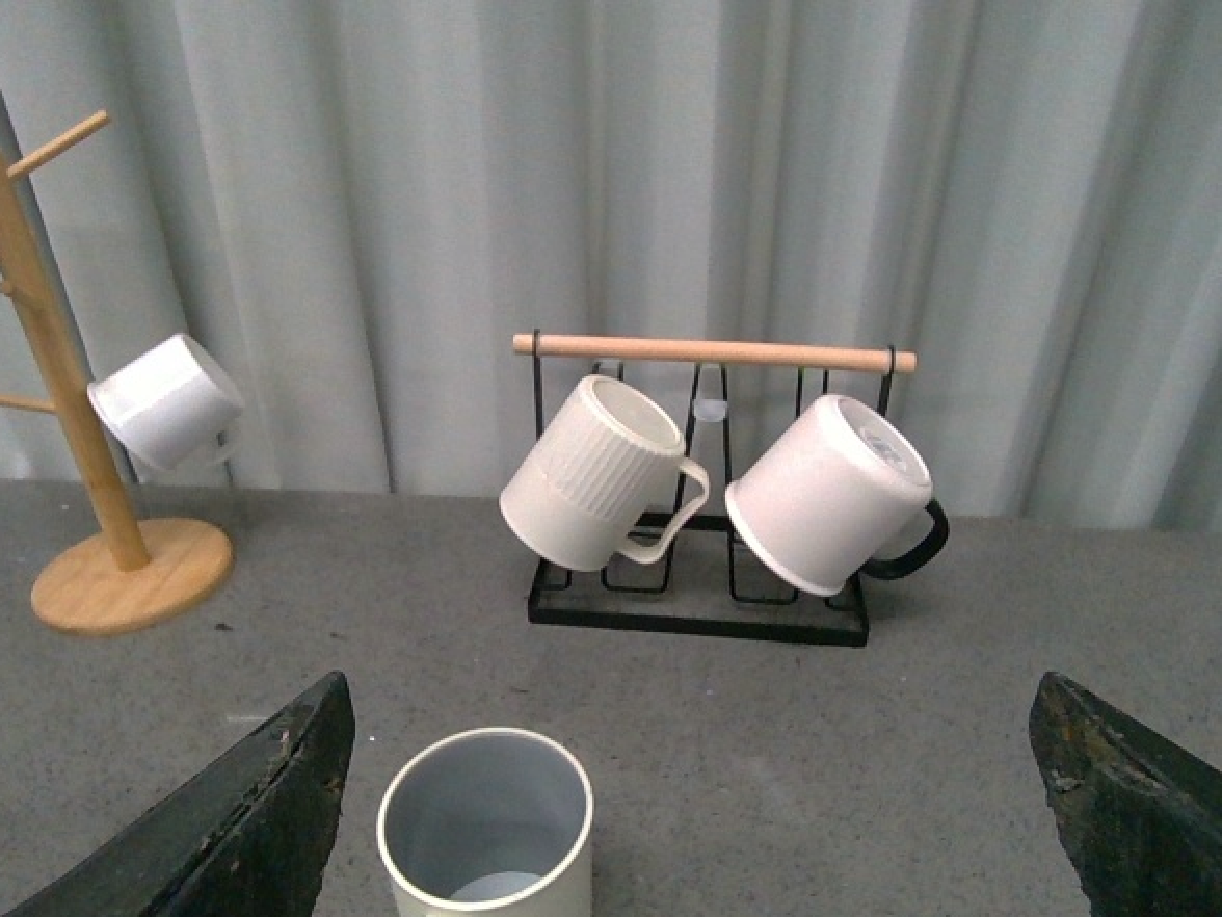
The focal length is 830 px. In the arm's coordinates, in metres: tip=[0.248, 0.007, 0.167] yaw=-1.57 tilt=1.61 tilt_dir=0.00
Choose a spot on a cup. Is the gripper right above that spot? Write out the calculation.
Cup: pixel (487, 857)
Spot straight below the gripper: below the image
Error right in the image ~ -0.072 m
Error up in the image ~ 0.189 m
Image right, in the arm's axes = (cos(yaw), sin(yaw)) = (cos(-1.57), sin(-1.57)) = (0.001, -1.000)
Image up, in the arm's axes = (-sin(yaw), cos(yaw)) = (1.000, 0.001)
Move = error right * image right + error up * image up = -0.072 * (0.001, -1.000) + 0.189 * (1.000, 0.001) = (0.189, 0.072) m
Goal = tip + move = (0.248, 0.007) + (0.189, 0.072) = (0.437, 0.079) m
Distance to move = sqrt(0.189**2 + 0.072**2) = 0.202 m
Lined up (within 0.02 m)? 0.202 >= 0.02, so no
